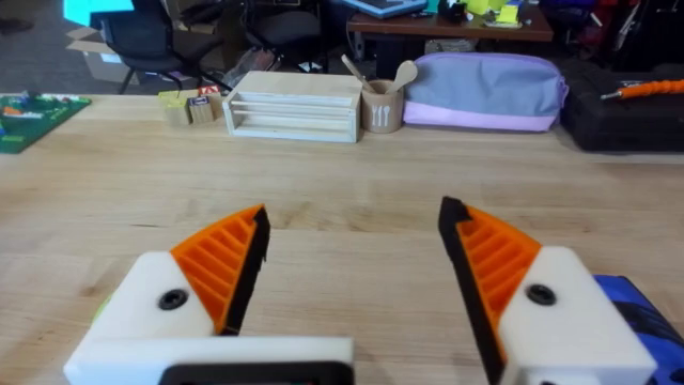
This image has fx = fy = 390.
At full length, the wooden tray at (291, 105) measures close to 19cm.
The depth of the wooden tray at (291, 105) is 55cm.
